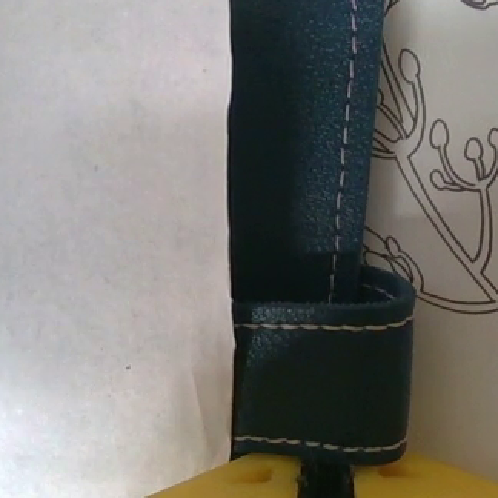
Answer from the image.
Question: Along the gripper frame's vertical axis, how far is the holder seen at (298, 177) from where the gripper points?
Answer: It's 1.8 inches up.

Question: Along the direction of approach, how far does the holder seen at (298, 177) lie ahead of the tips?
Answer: Around 0.3 inches forward.

